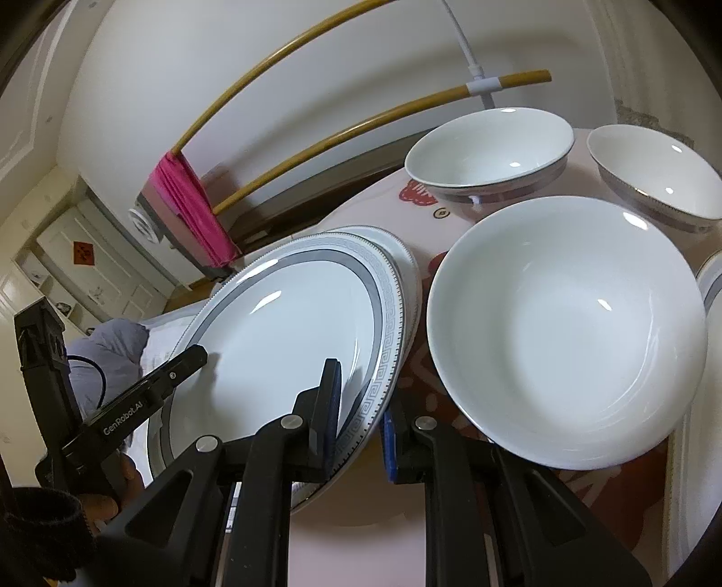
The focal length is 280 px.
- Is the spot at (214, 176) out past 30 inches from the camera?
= yes
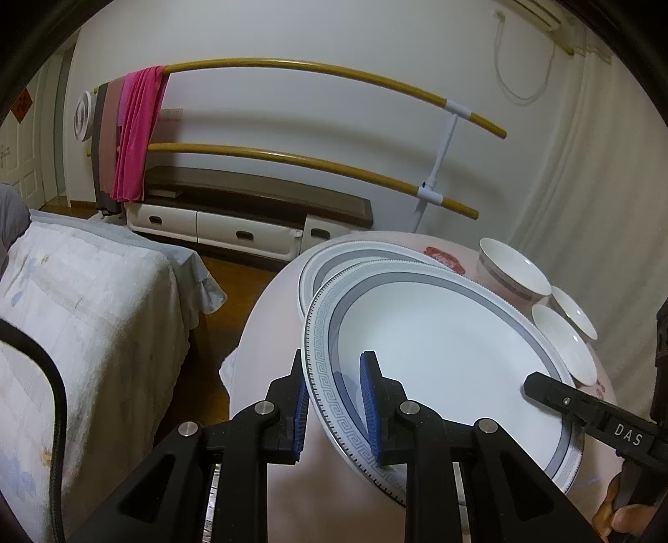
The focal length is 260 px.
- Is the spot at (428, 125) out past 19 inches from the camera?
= yes
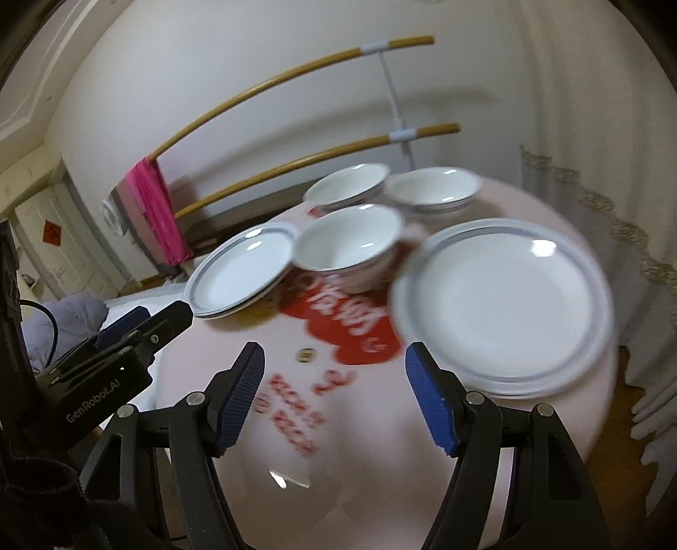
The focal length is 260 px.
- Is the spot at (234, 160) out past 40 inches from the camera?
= yes
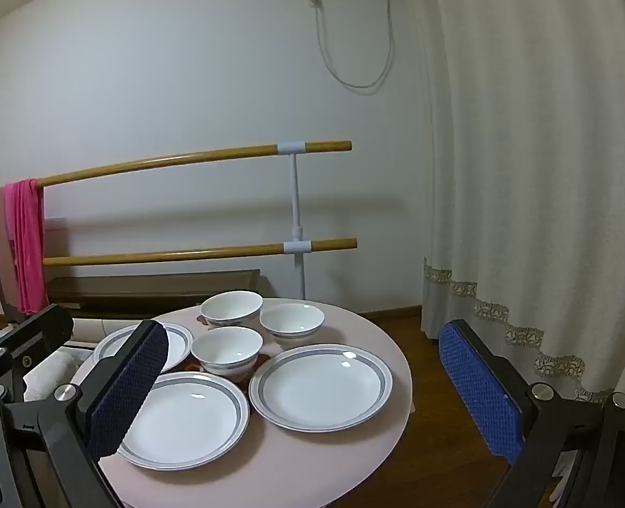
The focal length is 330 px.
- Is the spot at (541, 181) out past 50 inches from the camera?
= no
